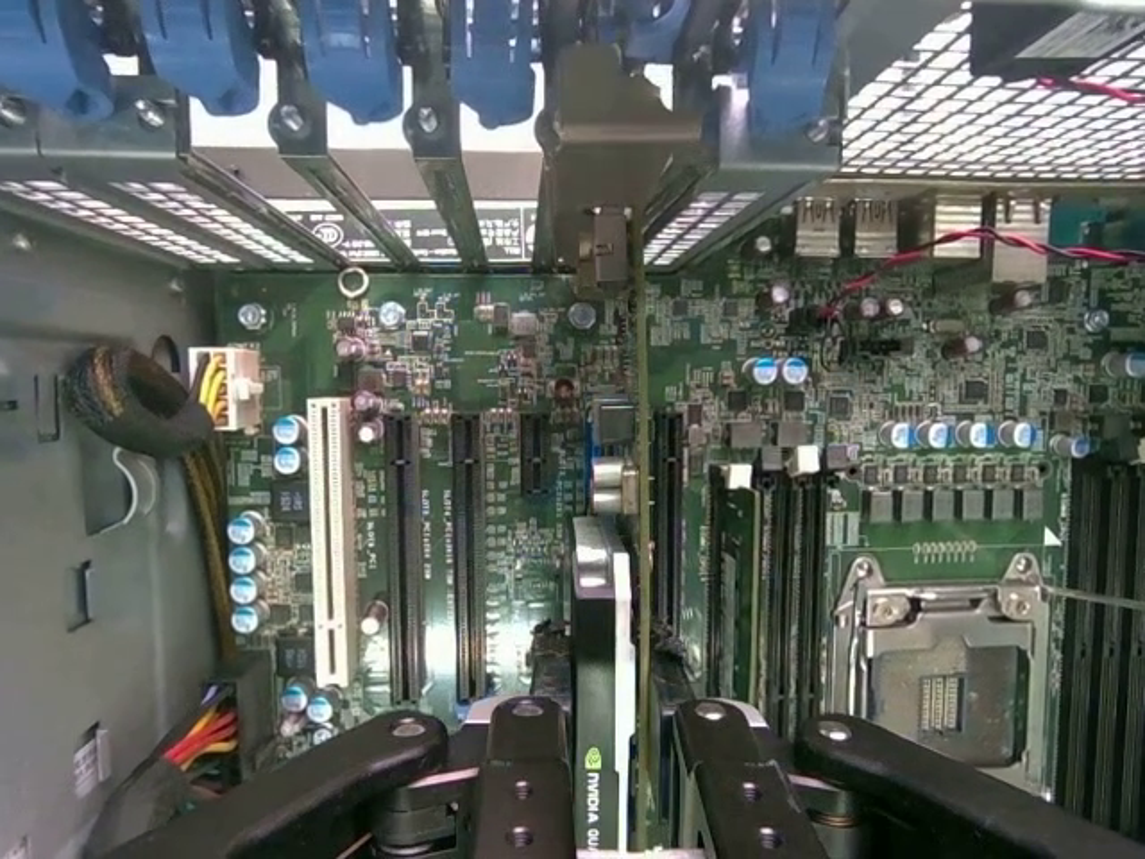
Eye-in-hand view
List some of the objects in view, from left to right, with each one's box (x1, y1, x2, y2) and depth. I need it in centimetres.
blue plastic latch: [0, 0, 114, 122], 9.1 cm
black cable bundle: [64, 345, 213, 458], 15.3 cm
blue plastic latch: [140, 0, 259, 116], 9.0 cm
white power connector: [188, 347, 263, 433], 19.5 cm
green motherboard: [218, 256, 1145, 793], 22.9 cm
silver capacitor: [279, 676, 317, 714], 21.4 cm
blue plastic latch: [299, 0, 404, 123], 9.2 cm
white pci slot: [306, 397, 360, 687], 20.5 cm
silver capacitor: [356, 419, 385, 444], 20.8 cm
silver capacitor: [360, 596, 390, 637], 21.7 cm
black expansion slot: [385, 415, 426, 703], 21.5 cm
blue plastic latch: [449, 0, 535, 129], 9.7 cm
black ram slot: [451, 415, 487, 702], 21.8 cm
black ram slot: [519, 413, 551, 496], 21.8 cm
blue plastic latch: [624, 0, 691, 64], 9.9 cm
black ram slot: [651, 412, 685, 630], 22.1 cm
black ram slot: [705, 465, 735, 696], 21.9 cm
blue plastic latch: [744, 0, 835, 138], 9.5 cm
black expansion slot: [759, 472, 827, 737], 22.5 cm
black expansion slot: [1056, 462, 1145, 839], 24.0 cm

